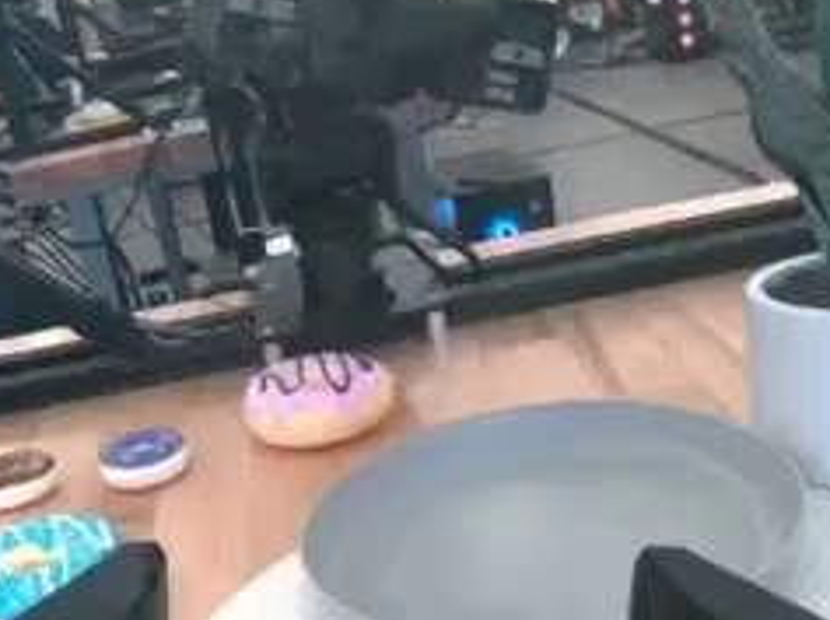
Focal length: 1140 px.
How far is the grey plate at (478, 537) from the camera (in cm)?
45.3
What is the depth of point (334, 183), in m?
0.706
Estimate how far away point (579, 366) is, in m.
0.639
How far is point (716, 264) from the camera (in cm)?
74.3
